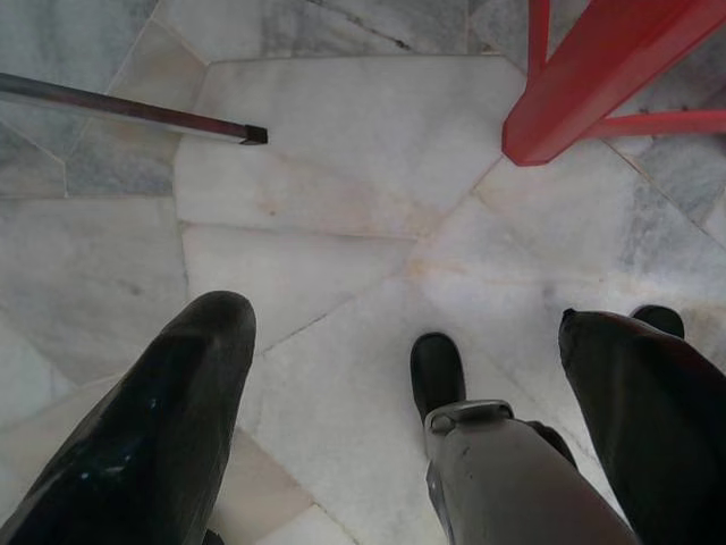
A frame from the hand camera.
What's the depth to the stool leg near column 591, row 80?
38.7 cm

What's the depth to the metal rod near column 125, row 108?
50.2 cm

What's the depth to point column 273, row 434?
65.2 cm

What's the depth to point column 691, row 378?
6.7 cm

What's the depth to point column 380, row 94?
63.7 cm

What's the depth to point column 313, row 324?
64.7 cm

